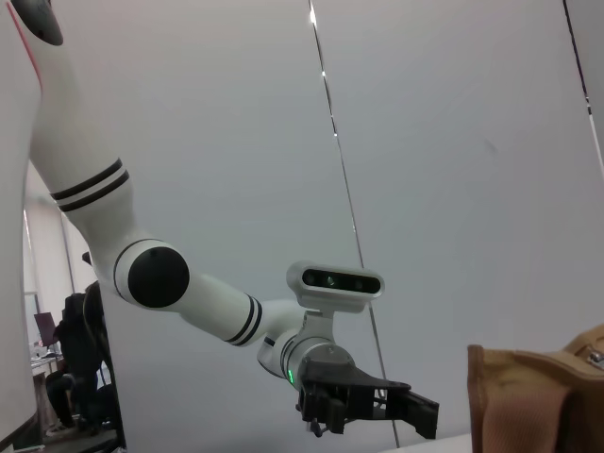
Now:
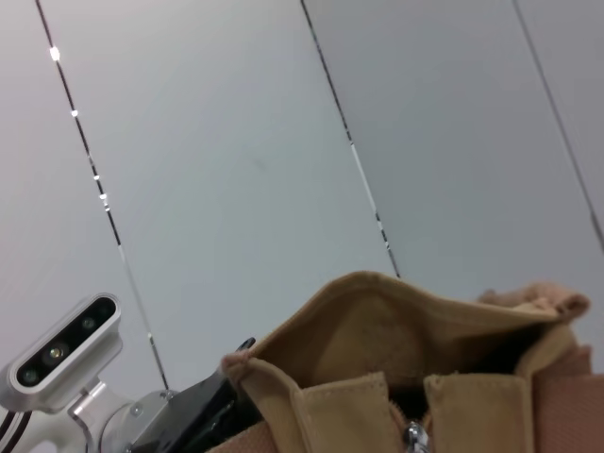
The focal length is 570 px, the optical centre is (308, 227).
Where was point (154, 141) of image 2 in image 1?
[389, 105]
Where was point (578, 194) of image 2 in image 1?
out of view
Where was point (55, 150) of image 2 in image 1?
[304, 108]
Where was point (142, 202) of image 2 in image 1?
[372, 162]
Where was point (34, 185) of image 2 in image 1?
[284, 138]
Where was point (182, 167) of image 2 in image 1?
[412, 132]
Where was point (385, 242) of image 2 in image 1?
out of view
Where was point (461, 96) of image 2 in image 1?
out of view
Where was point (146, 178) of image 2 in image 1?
[378, 140]
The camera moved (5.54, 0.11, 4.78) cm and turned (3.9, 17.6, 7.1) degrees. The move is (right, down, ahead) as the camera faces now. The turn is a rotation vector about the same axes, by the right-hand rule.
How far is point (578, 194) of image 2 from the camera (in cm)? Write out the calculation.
Same point in image 1: out of view, so can't triangulate
Estimated depth ≈ 65.9 cm
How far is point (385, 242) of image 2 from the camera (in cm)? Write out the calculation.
Same point in image 1: out of view, so can't triangulate
Estimated depth ≈ 95.0 cm
